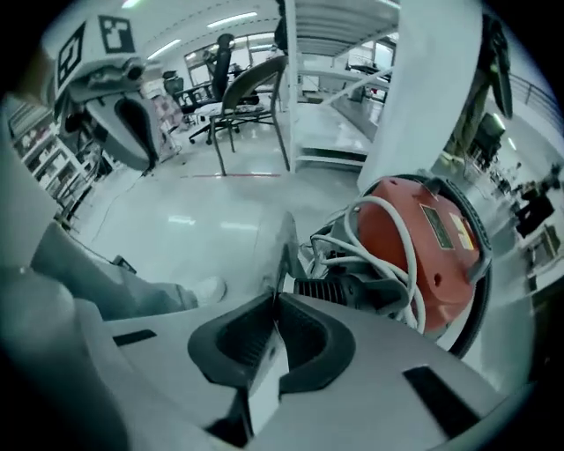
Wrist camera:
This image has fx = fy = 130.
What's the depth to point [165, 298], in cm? Roughly 27.8 centimeters from the viewpoint.
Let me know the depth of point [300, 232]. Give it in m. Depth: 0.605 meters.
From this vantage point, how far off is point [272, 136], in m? About 1.218 meters.
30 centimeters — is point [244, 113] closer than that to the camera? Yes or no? no
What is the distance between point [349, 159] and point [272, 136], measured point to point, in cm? It's about 83.8 centimeters.
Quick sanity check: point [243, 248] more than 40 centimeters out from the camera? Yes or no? yes
